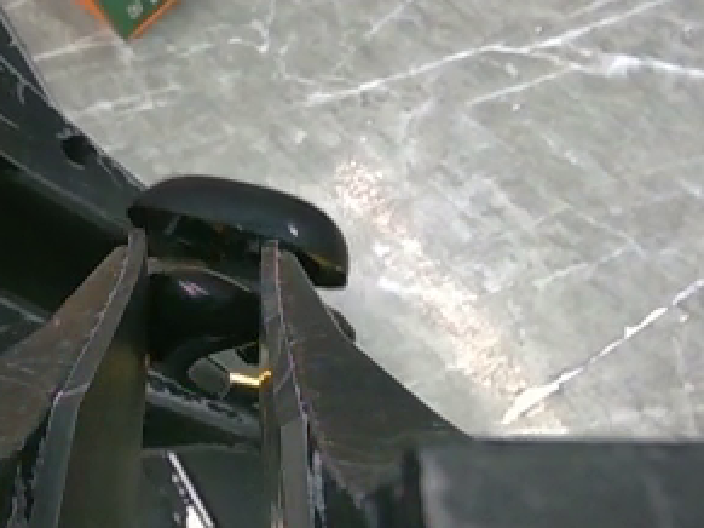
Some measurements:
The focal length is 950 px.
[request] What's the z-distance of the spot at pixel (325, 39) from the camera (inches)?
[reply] Roughly 21.2 inches
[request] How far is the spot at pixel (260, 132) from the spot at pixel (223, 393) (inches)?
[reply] Roughly 12.6 inches
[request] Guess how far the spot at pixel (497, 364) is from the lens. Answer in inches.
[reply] Roughly 18.1 inches
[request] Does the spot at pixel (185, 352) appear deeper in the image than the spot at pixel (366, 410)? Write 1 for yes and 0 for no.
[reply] 1
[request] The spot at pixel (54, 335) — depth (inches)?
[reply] Roughly 4.1 inches
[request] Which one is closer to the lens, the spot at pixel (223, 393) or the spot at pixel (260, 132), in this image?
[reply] The spot at pixel (223, 393)
